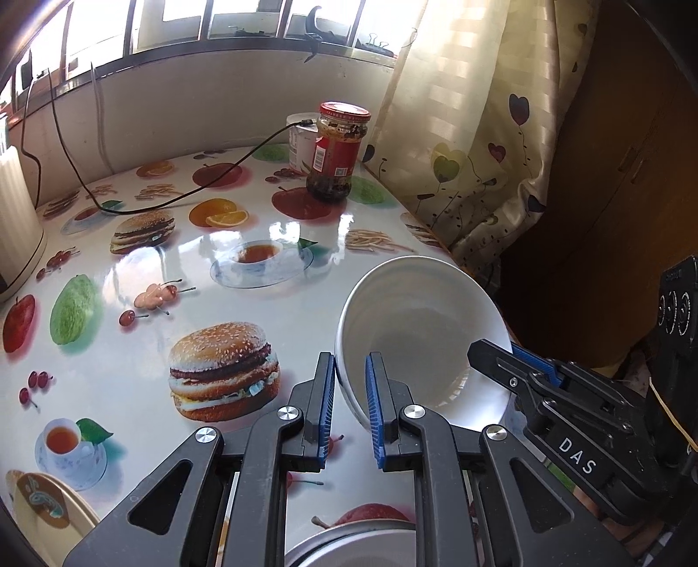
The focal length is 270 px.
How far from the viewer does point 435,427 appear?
0.228 feet

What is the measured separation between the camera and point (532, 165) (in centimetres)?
40.0

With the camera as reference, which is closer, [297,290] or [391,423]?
[391,423]

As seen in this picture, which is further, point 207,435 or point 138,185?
point 138,185

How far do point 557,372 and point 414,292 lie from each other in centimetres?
11.0

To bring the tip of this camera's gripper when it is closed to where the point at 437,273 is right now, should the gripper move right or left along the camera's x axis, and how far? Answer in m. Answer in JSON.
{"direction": "right", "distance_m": 0.056}

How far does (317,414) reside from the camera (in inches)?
3.13

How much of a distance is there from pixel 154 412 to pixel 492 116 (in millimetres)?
707

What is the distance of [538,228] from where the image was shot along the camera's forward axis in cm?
72.2

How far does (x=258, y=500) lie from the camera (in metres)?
0.04

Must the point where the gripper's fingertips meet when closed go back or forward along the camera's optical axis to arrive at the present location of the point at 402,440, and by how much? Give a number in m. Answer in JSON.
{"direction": "back", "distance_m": 0.061}

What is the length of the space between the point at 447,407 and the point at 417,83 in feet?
1.63

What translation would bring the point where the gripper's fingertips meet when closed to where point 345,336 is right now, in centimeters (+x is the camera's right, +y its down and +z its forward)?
(0.0, -1.2, 0.3)

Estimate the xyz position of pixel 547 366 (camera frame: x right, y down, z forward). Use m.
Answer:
(0.120, 0.044, 0.123)

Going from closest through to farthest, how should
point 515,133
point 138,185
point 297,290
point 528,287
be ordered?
point 297,290
point 138,185
point 515,133
point 528,287

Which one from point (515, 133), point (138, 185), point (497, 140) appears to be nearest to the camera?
point (138, 185)

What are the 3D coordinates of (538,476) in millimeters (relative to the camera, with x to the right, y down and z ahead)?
(50, 48, 44)

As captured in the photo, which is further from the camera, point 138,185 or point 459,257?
point 459,257

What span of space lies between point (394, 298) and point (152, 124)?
0.50m

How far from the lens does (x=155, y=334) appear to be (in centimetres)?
19.1

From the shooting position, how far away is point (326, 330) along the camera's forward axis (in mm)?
238

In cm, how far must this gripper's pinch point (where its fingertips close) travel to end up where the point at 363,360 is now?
1.5

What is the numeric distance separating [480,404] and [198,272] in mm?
269

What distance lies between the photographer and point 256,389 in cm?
19.0

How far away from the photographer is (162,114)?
303 mm

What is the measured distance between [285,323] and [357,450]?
12.3 centimetres

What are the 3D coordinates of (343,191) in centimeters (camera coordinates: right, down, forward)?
(-0.5, -14.2, 35.7)
